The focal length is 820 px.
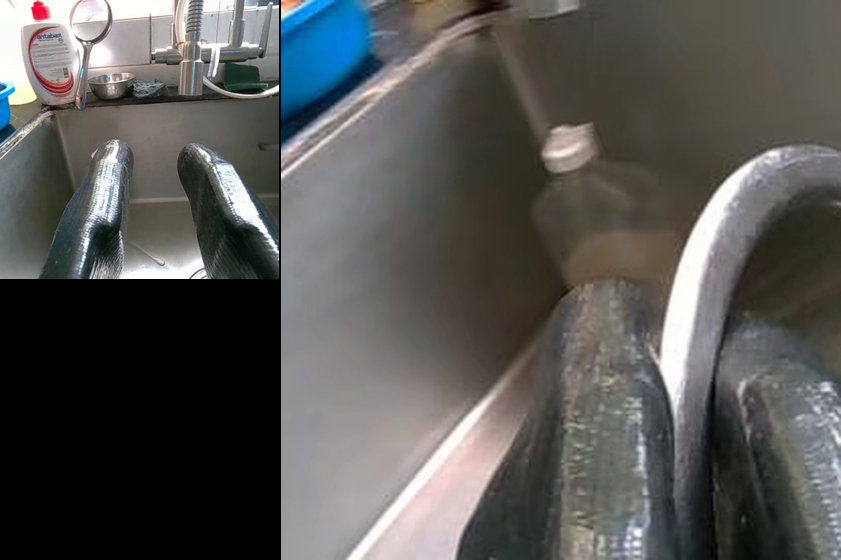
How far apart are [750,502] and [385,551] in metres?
0.49

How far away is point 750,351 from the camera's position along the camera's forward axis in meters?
0.08

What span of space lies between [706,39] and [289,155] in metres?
0.24

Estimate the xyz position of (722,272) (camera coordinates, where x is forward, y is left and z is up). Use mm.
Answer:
(92, -18, 1)

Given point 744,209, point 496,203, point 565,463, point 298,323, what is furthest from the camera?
point 496,203

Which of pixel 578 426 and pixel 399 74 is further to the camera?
pixel 399 74

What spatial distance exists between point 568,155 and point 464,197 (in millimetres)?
97

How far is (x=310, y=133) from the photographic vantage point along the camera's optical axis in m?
0.47

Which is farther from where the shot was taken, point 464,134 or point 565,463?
point 464,134

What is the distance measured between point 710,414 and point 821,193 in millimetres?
56

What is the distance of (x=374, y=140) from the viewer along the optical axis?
19.28 inches

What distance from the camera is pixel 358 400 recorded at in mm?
497

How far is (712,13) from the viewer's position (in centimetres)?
44.0

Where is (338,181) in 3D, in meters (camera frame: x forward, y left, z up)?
(0.474, 0.128, 0.057)

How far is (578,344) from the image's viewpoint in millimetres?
76

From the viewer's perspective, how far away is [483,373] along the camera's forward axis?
1.880ft

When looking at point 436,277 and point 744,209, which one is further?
point 436,277

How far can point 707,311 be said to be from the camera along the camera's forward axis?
0.286ft

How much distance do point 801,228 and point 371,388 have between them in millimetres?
414

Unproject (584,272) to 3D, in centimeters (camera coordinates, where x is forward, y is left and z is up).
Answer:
(54.0, -1.5, 0.4)

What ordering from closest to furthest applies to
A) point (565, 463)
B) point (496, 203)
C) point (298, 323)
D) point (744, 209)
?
point (565, 463), point (744, 209), point (298, 323), point (496, 203)

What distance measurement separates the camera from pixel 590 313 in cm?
8.0
